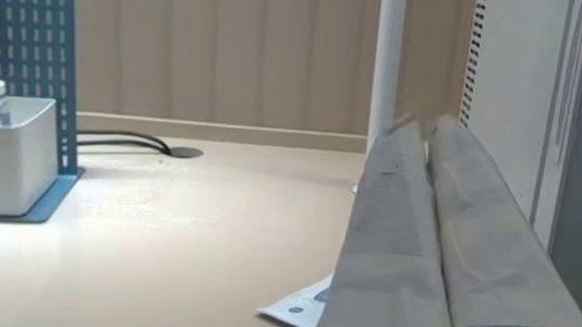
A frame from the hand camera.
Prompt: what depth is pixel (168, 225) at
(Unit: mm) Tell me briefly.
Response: The estimated depth of pixel (168, 225) from the camera is 812 mm.

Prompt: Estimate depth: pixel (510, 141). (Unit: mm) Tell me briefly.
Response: The range from the camera to pixel (510, 141) is 666 mm.

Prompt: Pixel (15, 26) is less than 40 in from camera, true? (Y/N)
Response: Y

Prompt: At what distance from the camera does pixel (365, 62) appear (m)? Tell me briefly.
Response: Along the camera's viewing axis, pixel (365, 62) is 1.13 m out.

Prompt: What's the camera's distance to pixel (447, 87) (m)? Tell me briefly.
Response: From the lens, pixel (447, 87) is about 1.12 m away.

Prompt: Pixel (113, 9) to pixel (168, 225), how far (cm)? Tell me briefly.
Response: In the real scene, pixel (113, 9) and pixel (168, 225) are separated by 45 cm, point to point.

